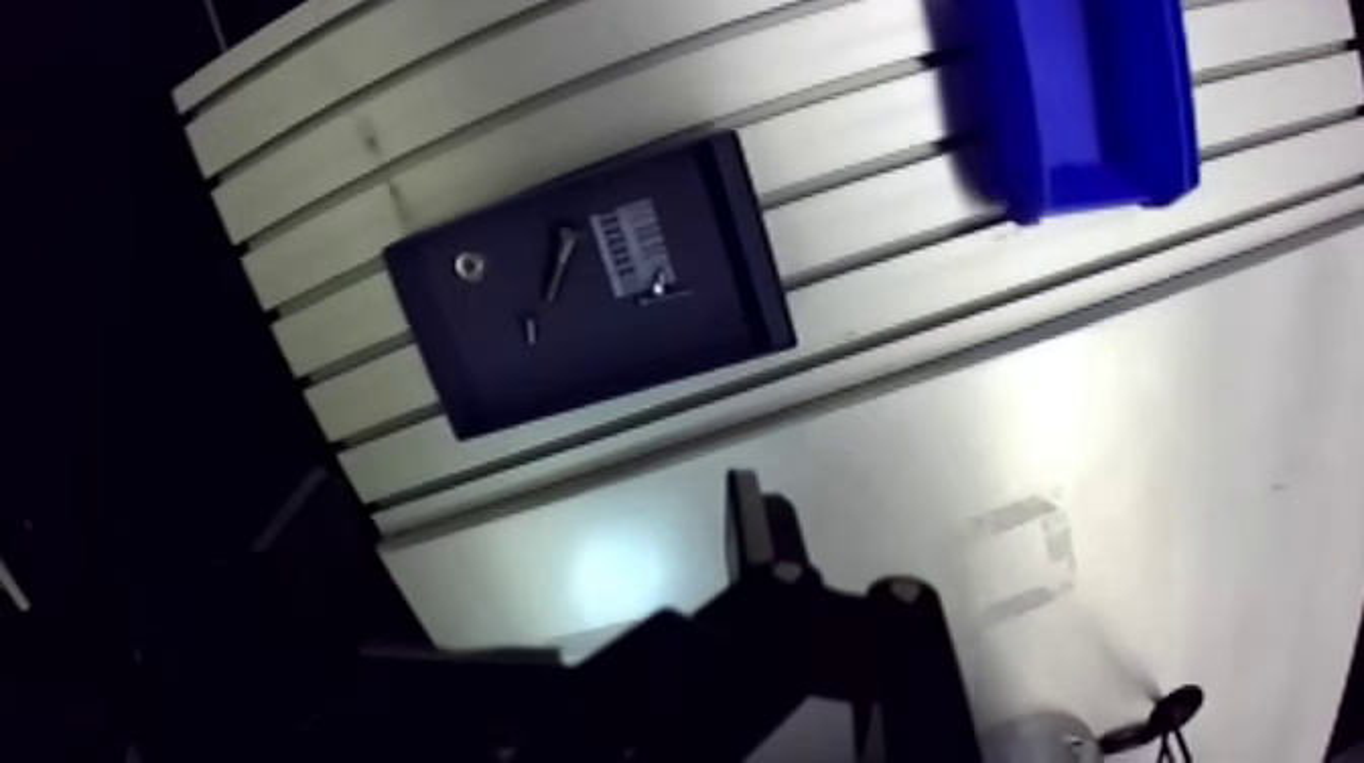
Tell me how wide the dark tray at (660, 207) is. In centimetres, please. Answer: approximately 12.9 centimeters
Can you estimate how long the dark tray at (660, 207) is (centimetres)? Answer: approximately 20.7 centimeters
